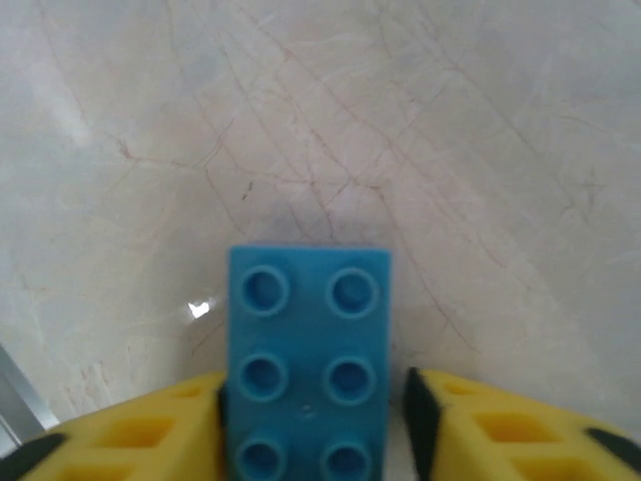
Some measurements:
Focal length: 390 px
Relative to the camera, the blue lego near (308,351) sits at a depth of 75 mm.
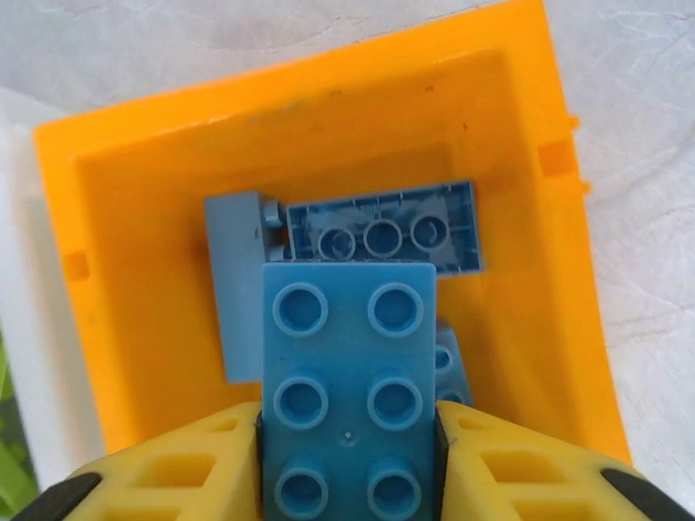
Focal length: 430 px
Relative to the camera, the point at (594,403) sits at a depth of 93 mm.
